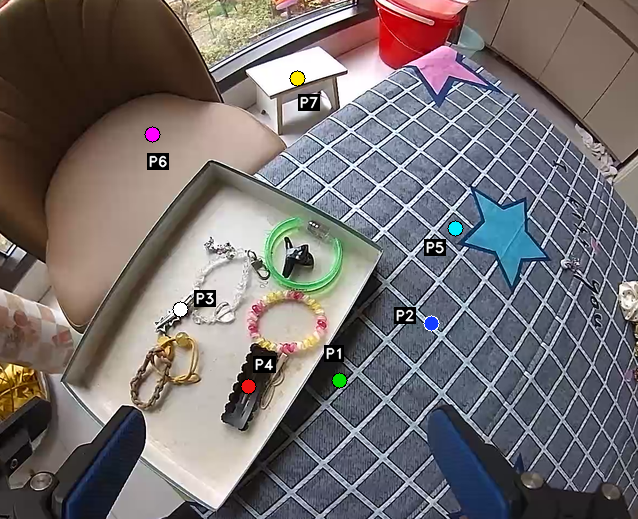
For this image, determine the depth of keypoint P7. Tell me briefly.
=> 0.954 metres.
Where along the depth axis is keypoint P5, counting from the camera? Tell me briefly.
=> Maybe 0.364 metres.
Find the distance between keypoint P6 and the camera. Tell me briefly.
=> I'd say 0.559 metres.
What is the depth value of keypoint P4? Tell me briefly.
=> That's 0.287 metres.
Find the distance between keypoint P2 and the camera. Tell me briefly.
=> That's 0.324 metres.
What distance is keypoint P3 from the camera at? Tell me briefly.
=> It's roughly 0.309 metres from the lens.
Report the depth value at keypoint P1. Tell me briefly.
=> 0.302 metres.
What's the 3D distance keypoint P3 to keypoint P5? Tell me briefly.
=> ~0.311 metres
